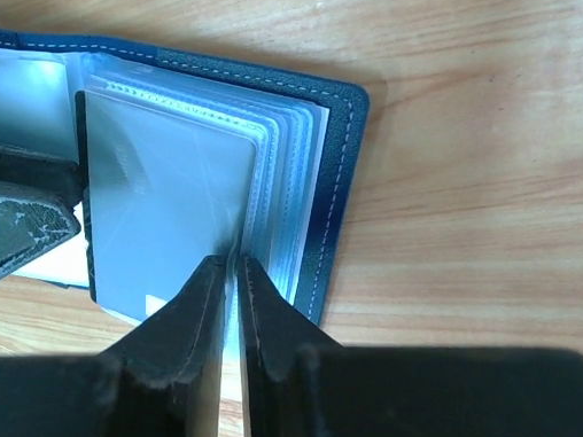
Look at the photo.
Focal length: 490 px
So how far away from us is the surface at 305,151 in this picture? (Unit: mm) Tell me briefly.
Its depth is about 134 mm.
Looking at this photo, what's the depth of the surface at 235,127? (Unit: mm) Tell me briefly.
Estimated at 130 mm.
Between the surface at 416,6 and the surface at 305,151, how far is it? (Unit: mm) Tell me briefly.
Approximately 43 mm.
